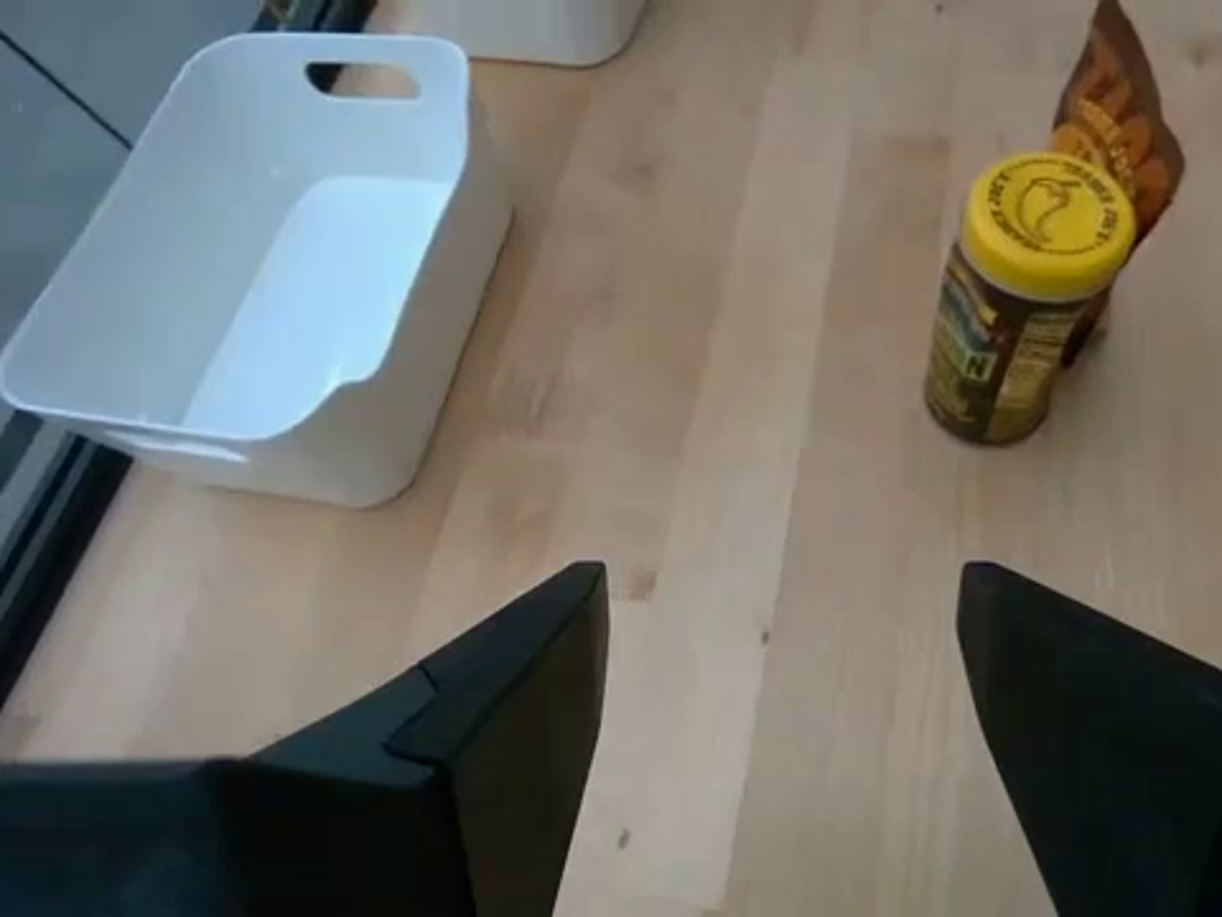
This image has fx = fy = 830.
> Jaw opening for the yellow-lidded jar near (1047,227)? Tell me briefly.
The yellow-lidded jar near (1047,227) is approximately 43 mm in width.
